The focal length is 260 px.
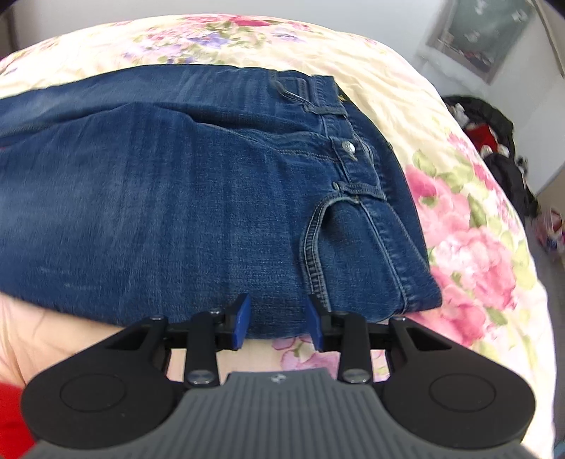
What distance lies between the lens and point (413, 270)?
208mm

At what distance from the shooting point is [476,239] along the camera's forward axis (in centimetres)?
26.9

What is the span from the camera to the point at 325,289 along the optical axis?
0.596 feet

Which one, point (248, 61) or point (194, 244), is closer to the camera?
point (194, 244)

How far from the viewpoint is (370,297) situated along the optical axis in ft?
0.624

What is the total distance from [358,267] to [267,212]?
0.087 metres

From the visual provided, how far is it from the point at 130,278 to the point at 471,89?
267.7 centimetres

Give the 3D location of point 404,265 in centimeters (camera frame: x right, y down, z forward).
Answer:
(10.7, 2.4, 21.0)

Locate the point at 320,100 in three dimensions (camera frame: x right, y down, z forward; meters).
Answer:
(0.059, -0.202, 0.349)

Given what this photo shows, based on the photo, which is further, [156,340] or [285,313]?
[285,313]

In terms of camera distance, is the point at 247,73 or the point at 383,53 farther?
the point at 383,53

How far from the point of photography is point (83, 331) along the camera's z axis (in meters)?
0.152

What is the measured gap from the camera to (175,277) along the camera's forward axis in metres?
0.179

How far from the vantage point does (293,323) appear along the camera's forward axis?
0.174 meters

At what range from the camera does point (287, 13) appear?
4.185 ft

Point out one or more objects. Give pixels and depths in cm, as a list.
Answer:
- floral bedspread [469, 254]: 25.8 cm

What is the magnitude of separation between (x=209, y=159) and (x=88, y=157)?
0.129 meters

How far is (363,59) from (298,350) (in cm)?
63.5
